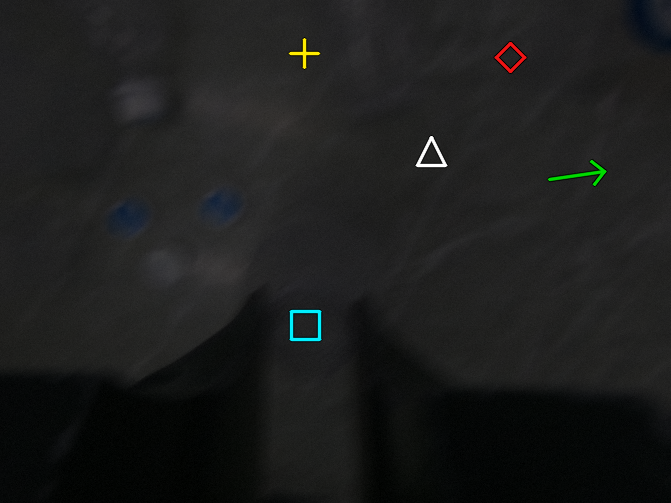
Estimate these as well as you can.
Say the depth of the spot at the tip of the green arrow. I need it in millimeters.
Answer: 347 millimeters
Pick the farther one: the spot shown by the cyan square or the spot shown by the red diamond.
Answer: The spot shown by the red diamond
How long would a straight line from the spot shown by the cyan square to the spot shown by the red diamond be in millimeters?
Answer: 294 millimeters
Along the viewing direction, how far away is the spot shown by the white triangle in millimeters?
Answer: 333 millimeters
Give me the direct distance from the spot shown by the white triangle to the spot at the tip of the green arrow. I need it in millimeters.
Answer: 153 millimeters
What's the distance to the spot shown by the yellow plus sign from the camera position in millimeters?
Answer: 310 millimeters
